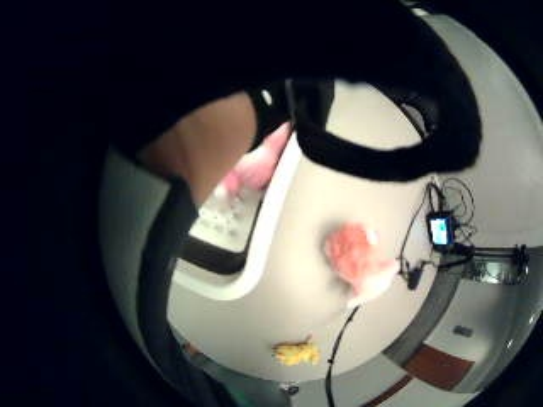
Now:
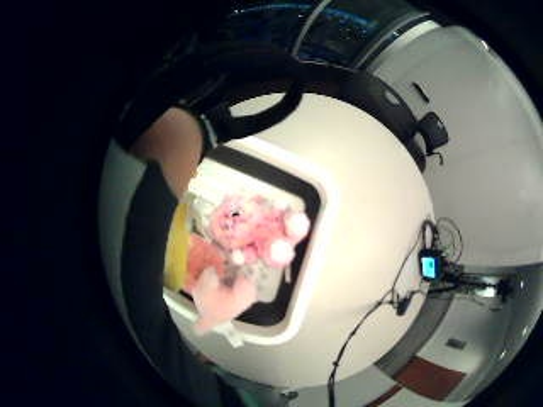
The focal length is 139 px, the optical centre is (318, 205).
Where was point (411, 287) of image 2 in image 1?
[421, 256]
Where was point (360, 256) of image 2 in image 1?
[358, 205]
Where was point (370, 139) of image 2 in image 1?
[361, 97]
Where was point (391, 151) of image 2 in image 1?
[383, 110]
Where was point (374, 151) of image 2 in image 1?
[365, 106]
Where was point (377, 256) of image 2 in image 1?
[379, 209]
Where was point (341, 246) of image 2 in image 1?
[334, 190]
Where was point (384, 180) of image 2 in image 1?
[378, 132]
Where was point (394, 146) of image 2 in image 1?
[387, 107]
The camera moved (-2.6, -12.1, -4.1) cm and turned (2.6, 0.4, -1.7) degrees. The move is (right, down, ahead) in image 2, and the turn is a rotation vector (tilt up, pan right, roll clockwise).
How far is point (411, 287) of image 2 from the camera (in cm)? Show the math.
Same point in image 1: (421, 256)
Lens distortion: too large to triangulate
Depth by eye ≈ 41.5 cm
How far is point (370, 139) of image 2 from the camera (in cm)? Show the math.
Same point in image 1: (361, 97)
Lens distortion: too large to triangulate
Depth by eye ≈ 42.1 cm
